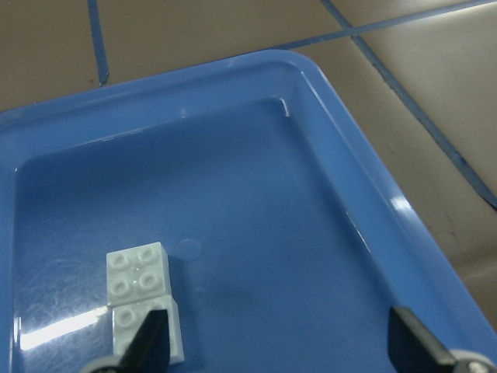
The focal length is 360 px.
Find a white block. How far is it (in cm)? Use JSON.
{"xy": [137, 270], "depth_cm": 20.5}
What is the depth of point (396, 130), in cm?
28.6
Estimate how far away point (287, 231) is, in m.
0.238
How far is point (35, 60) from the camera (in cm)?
34.5
